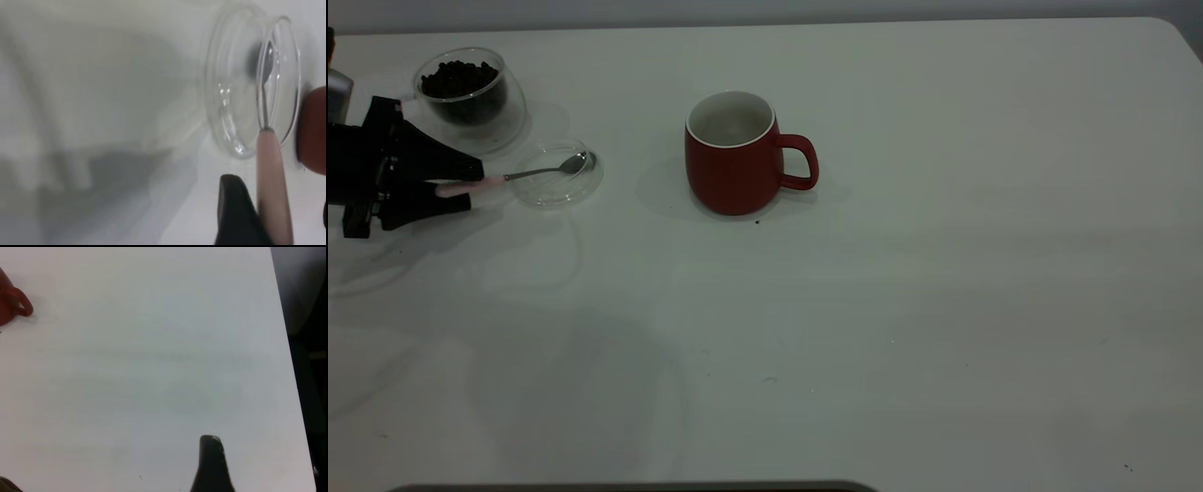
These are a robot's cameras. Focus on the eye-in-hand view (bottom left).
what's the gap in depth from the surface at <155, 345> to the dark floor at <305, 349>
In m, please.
Close to 0.316 m.
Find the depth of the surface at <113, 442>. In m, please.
0.461 m or so.
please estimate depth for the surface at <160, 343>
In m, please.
Estimated at 0.553 m.
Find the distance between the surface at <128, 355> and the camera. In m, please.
It's about 0.538 m away.
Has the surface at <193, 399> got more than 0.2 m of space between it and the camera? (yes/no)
Yes
